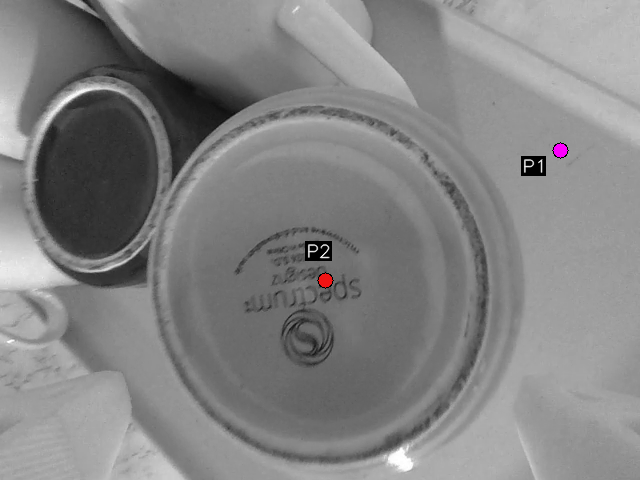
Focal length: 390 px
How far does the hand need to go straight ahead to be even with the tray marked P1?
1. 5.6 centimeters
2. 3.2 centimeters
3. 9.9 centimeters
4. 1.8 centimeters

3.

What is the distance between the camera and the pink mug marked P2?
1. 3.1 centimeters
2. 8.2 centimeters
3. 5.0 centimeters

2.

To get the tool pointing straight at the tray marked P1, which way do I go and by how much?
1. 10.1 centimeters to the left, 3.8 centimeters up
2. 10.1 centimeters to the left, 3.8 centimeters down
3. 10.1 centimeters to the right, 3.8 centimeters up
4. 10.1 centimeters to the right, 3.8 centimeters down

3.

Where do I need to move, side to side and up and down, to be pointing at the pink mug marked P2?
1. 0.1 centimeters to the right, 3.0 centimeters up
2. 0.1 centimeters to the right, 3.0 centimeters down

1.

